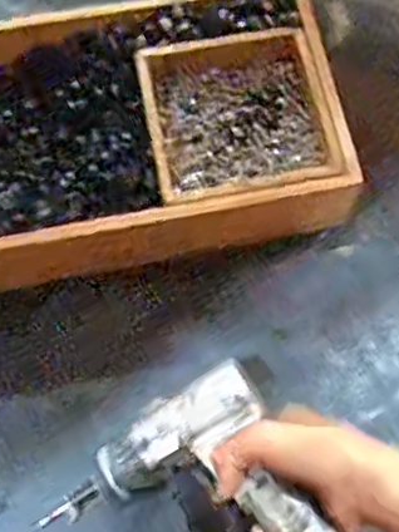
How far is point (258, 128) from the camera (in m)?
0.574
